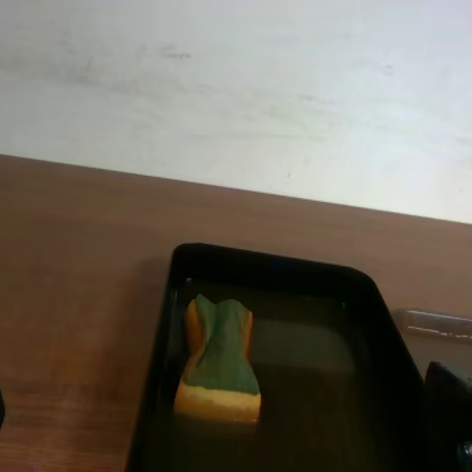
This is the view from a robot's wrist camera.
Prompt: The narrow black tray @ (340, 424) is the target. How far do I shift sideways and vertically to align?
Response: 8.7 cm to the right, 17.4 cm down

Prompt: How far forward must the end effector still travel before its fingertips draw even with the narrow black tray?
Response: around 13.7 cm

